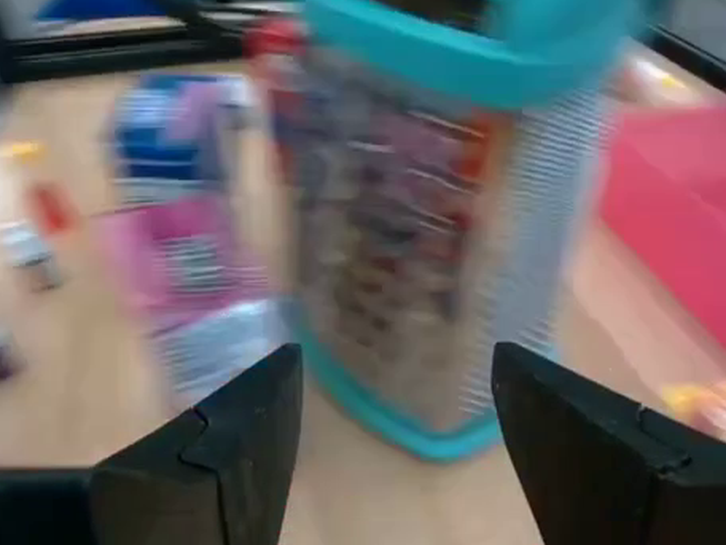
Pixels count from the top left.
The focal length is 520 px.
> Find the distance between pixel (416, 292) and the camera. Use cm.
About 20.3 cm.
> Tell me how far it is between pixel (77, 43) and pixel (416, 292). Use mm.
My estimate is 560 mm.
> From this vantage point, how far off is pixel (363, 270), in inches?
I'd estimate 8.4 in.
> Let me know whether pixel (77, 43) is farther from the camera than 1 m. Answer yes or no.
no
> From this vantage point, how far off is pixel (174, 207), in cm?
The depth is 20.1 cm.
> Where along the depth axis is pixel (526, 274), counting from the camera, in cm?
About 20.0 cm from the camera.
